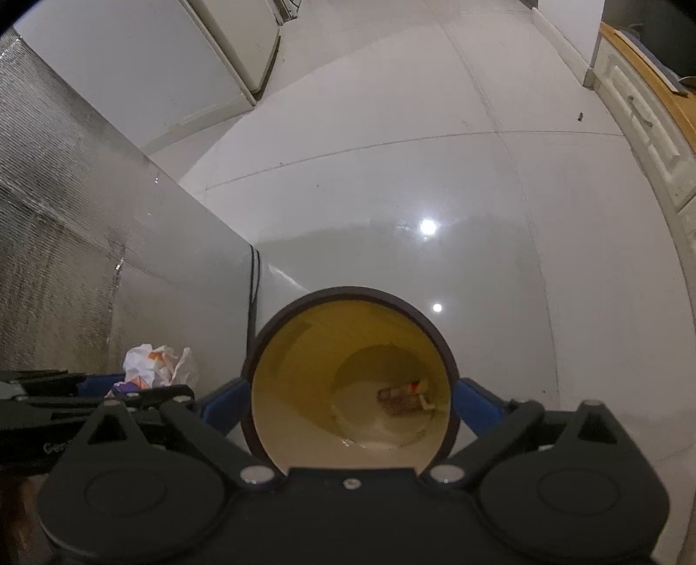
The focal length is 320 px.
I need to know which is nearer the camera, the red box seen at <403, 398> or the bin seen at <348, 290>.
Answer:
the bin
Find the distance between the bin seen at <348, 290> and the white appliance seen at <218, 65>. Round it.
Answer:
85 centimetres
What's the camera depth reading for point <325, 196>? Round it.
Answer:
71 centimetres
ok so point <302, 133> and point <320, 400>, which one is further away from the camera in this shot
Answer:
point <302, 133>
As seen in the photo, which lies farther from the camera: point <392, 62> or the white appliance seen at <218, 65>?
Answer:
point <392, 62>
